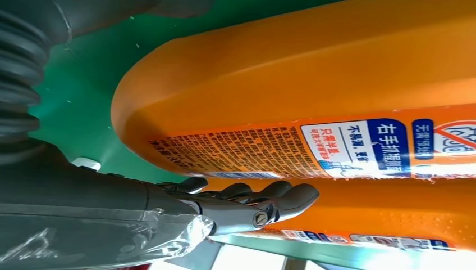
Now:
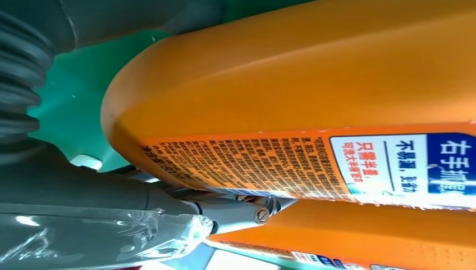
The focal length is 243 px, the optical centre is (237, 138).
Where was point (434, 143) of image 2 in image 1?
[372, 126]
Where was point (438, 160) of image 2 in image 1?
[378, 138]
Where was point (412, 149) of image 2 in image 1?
[359, 132]
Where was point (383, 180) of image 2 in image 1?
[343, 156]
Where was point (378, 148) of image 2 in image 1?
[335, 132]
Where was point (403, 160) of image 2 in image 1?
[354, 139]
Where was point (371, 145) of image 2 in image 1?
[330, 130]
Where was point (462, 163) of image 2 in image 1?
[393, 139]
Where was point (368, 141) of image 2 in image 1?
[328, 127]
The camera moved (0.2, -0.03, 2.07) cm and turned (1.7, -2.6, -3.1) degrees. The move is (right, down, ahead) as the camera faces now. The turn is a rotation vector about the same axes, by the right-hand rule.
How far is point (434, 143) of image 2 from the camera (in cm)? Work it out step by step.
Same point in image 1: (372, 126)
Lens distortion: small
Corrected for the turn = (372, 126) rotated by (-1.7, 2.6, 3.1) degrees = (387, 141)
Parallax in x = 387 − 434 = -47 px
Pixels from centre = 387 − 237 = 150 px
Depth = (focal length × move right − pixels from centre × move ahead) ÷ parallax = (243 × 0.2 − 150 × 2.07) ÷ (-47) = (48.6 − 310.5) ÷ (-47) = -261.9 ÷ (-47) = 5.6 cm
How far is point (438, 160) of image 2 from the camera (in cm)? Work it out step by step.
Same point in image 1: (378, 138)
Lens distortion: small
Corrected for the turn = (378, 138) rotated by (-1.7, 2.6, 3.1) degrees = (393, 153)
Parallax in x = 393 − 438 = -45 px
Pixels from centre = 393 − 237 = 156 px
Depth = (focal length × move right − pixels from centre × move ahead) ÷ parallax = (243 × 0.2 − 156 × 2.07) ÷ (-45) = (48.6 − 322.92) ÷ (-45) = -274.32 ÷ (-45) = 6.1 cm
